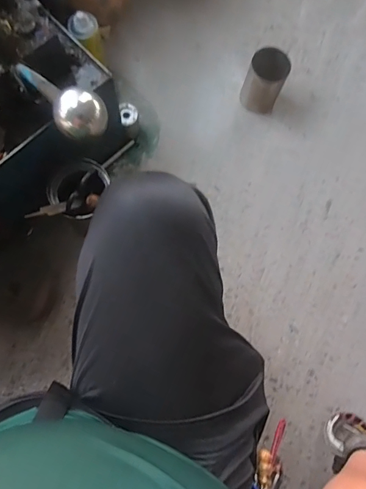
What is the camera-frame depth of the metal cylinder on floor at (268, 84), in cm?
90.5
